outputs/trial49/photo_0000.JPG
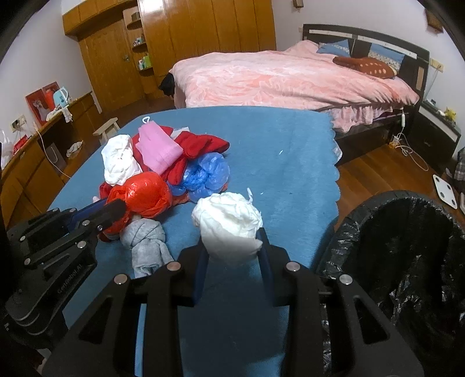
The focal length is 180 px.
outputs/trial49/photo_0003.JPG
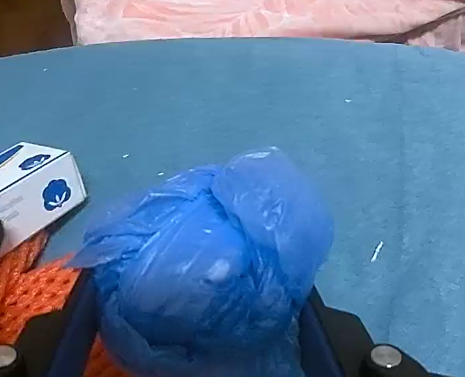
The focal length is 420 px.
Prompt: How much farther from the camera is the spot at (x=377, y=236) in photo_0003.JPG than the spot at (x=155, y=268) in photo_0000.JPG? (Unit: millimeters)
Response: 43 mm.

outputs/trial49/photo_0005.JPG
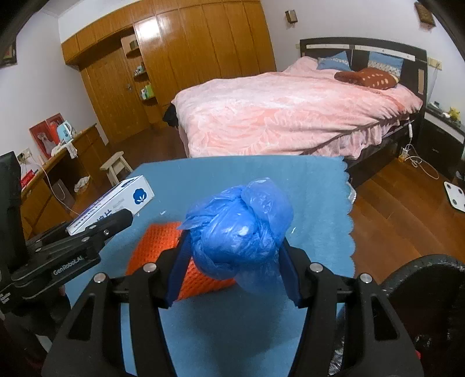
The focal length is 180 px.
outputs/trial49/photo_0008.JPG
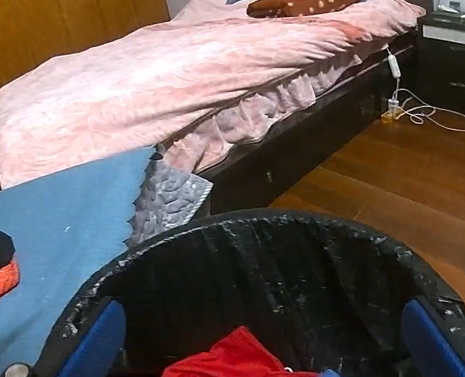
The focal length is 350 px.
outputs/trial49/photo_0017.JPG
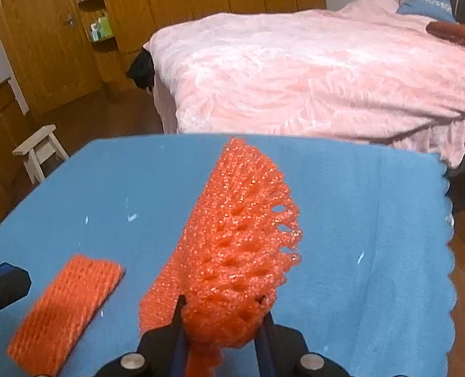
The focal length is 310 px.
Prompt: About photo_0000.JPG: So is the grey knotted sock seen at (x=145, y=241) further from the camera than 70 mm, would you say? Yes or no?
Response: Yes.

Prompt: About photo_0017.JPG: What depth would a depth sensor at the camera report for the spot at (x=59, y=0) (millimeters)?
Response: Approximately 2476 mm.

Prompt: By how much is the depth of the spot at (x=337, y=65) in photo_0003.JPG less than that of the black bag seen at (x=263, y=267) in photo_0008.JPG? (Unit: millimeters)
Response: 54 mm.

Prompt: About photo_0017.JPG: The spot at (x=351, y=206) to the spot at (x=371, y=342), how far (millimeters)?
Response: Approximately 145 mm.

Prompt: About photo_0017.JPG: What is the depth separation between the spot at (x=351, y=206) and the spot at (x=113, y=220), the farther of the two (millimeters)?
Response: Approximately 44 mm.

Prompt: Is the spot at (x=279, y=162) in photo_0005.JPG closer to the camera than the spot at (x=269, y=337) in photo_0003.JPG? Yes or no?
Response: No.

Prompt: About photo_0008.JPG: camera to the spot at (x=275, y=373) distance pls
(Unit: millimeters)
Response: Approximately 313 mm.

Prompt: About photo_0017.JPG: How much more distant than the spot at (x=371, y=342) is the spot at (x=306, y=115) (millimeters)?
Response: Approximately 385 mm.

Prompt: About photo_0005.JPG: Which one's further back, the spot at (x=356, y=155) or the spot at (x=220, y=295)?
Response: The spot at (x=356, y=155).

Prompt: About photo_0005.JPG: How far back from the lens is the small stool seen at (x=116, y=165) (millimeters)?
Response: Approximately 1568 mm.

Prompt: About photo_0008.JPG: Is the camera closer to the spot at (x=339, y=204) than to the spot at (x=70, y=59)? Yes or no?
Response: Yes.

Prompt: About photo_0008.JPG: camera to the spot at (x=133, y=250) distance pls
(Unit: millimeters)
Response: Approximately 343 mm.

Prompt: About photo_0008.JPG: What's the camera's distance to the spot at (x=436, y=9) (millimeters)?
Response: Approximately 1489 mm.

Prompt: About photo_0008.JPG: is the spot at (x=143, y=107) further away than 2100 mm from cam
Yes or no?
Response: No.

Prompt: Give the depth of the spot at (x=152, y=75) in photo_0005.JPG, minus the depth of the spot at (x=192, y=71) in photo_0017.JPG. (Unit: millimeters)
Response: 1557 mm.

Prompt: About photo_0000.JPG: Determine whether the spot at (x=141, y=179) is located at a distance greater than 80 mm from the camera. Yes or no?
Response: Yes.

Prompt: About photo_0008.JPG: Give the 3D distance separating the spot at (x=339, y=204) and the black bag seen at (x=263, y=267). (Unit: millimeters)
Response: Approximately 823 mm.

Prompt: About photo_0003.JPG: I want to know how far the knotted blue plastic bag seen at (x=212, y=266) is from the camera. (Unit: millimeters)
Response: Approximately 99 mm.

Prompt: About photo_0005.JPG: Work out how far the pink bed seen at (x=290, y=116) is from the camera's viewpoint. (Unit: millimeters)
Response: Approximately 574 mm.

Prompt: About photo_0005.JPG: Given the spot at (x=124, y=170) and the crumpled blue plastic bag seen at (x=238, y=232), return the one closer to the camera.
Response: The crumpled blue plastic bag seen at (x=238, y=232).

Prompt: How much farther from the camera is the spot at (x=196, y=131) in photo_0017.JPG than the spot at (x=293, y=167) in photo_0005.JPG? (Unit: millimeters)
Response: 181 mm.

